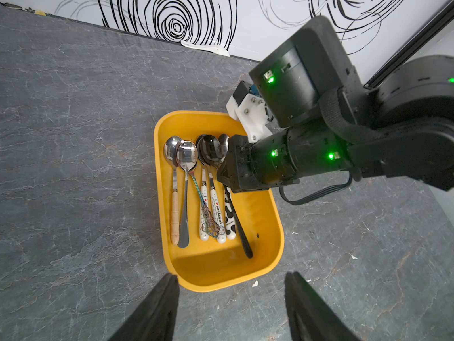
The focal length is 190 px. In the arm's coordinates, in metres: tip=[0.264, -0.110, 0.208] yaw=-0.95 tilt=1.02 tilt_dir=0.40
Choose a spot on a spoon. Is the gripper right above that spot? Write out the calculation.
Spoon: pixel (169, 148)
Where the gripper would land: (188, 284)
Error right in the image ≈ -0.046 m
Error up in the image ≈ 0.192 m
Image right, in the arm's axes = (cos(yaw), sin(yaw)) = (cos(-0.95), sin(-0.95)) = (0.582, -0.813)
Image up, in the arm's axes = (-sin(yaw), cos(yaw)) = (0.813, 0.582)
Move = error right * image right + error up * image up = -0.046 * (0.582, -0.813) + 0.192 * (0.813, 0.582) = (0.129, 0.149) m
Goal = tip + move = (0.264, -0.110) + (0.129, 0.149) = (0.393, 0.039) m
Length of the move = sqrt(0.129^2 + 0.149^2) = 0.197 m
Lined up (within 0.02 m)? 0.197 >= 0.02, so no
